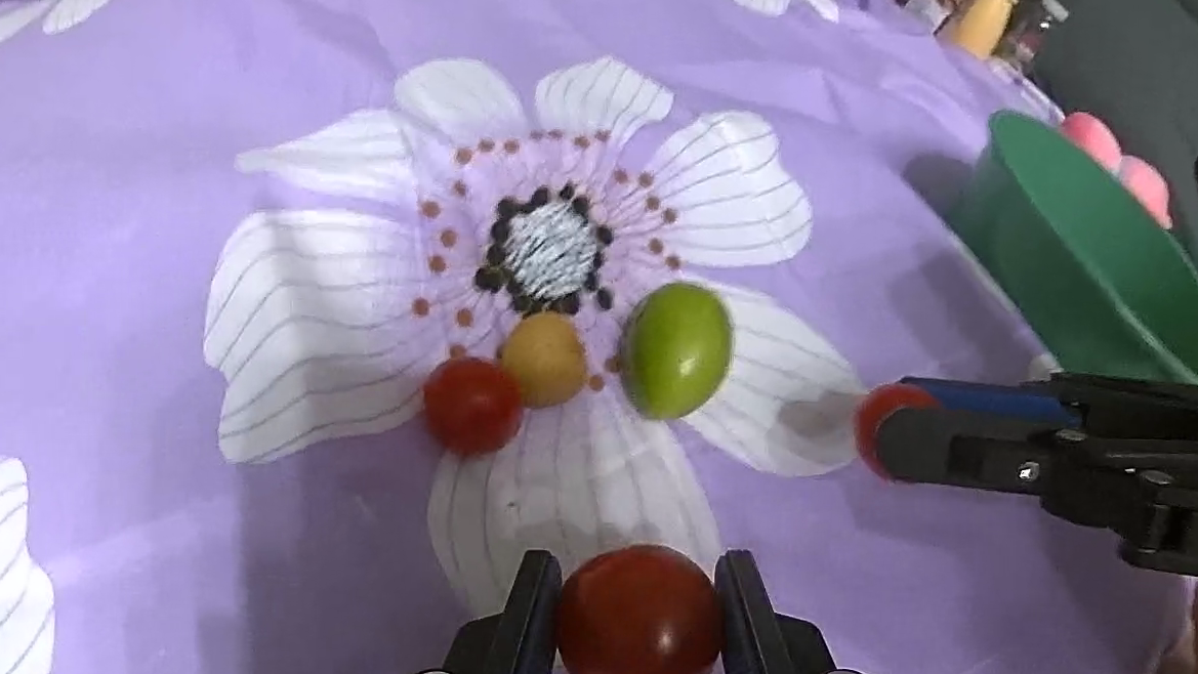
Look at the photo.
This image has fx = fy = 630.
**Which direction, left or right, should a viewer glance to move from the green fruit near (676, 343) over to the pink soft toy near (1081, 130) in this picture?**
right

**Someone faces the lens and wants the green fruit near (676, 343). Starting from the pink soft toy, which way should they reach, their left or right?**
right

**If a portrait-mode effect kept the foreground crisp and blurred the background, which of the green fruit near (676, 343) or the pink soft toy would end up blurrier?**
the pink soft toy

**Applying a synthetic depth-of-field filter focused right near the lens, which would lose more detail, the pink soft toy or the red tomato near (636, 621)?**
the pink soft toy

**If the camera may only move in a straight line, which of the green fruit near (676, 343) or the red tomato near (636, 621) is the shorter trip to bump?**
the red tomato

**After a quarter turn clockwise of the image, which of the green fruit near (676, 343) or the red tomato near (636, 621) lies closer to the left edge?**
the red tomato

